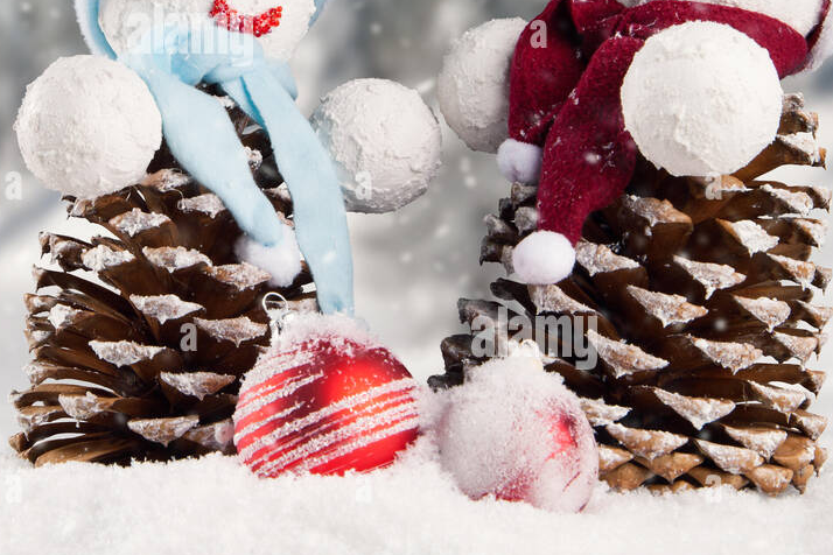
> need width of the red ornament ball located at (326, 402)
The real-world width of the red ornament ball located at (326, 402) is close to 5.7 cm.
